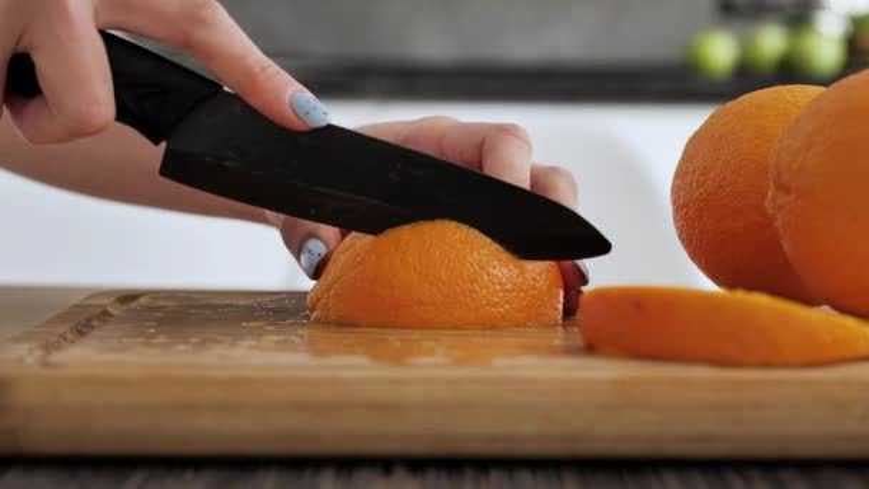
Give the depth of the second whole orange at (736, 192) relative to the camera.
Answer:
625 millimeters.
